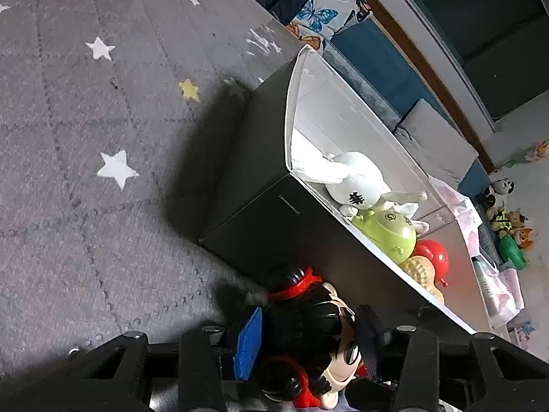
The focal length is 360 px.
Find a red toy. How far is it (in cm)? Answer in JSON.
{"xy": [428, 249], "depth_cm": 34.8}
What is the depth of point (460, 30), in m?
2.38
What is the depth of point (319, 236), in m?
0.17
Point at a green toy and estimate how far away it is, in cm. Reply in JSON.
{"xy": [388, 229], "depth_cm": 29.5}
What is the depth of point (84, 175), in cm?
14.8
